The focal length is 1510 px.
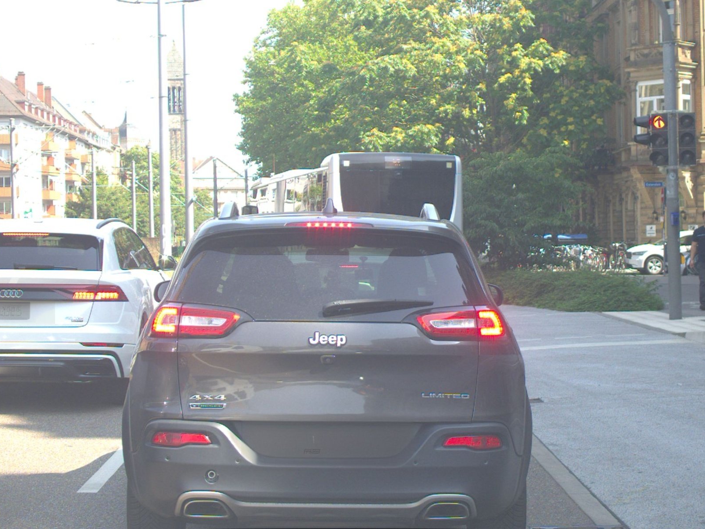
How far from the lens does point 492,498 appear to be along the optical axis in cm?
626

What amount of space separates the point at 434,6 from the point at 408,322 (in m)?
65.3

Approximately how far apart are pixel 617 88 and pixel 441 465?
189 feet

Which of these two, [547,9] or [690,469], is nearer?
[690,469]

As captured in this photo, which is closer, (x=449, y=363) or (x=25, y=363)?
(x=449, y=363)

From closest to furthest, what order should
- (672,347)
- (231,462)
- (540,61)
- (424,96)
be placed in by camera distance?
1. (231,462)
2. (672,347)
3. (540,61)
4. (424,96)

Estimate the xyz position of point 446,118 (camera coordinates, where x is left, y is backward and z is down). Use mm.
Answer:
(-4382, -70615, -6774)

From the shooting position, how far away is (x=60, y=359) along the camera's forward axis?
40.8ft

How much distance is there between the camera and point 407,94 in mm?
69613

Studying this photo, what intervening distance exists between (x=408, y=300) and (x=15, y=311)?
22.9 ft

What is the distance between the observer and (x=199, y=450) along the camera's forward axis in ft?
20.4

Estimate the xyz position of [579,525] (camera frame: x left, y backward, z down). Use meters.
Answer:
(-1.22, -8.14, 1.39)

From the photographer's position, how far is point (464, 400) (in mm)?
6240

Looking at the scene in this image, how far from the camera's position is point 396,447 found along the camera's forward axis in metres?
6.33

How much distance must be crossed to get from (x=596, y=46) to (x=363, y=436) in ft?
207

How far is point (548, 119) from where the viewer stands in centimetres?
7407

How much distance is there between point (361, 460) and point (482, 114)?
58177 mm

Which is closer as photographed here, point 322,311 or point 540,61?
point 322,311

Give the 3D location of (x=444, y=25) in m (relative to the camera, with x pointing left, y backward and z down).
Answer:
(-4.15, -68.21, -10.72)

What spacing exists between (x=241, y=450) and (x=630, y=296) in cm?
2154

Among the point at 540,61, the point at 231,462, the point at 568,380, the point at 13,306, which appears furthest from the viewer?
the point at 540,61

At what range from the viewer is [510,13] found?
6271cm

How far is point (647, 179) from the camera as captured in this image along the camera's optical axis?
6322cm
